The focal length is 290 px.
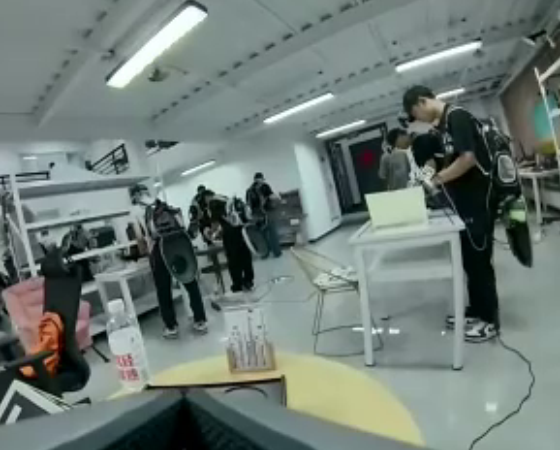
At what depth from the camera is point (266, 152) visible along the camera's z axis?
4996mm

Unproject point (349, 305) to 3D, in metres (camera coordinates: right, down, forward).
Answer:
(0.679, 0.747, 2.795)

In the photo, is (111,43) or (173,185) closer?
(111,43)

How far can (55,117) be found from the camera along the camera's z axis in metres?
2.975

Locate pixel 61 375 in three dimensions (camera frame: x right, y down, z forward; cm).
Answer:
(-106.6, 77.0, 108.2)

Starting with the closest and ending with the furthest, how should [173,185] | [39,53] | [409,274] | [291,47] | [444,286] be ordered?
[409,274], [39,53], [444,286], [291,47], [173,185]

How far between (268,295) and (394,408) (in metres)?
3.092

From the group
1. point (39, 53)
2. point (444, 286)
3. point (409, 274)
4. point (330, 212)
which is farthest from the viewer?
point (330, 212)

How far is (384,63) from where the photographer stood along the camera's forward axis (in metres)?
4.563

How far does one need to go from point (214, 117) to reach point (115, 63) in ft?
7.659

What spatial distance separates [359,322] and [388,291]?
697 millimetres

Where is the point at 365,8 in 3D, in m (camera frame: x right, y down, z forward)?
(1.010, -2.252, 2.844)

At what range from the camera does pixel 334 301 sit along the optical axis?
2.953m

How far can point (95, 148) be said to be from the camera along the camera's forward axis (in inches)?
176.00

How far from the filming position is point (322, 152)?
17.955ft

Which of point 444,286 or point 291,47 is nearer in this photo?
point 444,286

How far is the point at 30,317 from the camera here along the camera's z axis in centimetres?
184.8

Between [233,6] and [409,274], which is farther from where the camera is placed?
[233,6]

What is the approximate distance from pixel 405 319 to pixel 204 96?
3.611 metres

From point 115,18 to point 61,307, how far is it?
2175 mm

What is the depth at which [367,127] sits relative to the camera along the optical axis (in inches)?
209.65

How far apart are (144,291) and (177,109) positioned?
275.8 cm

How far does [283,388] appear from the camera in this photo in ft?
1.336
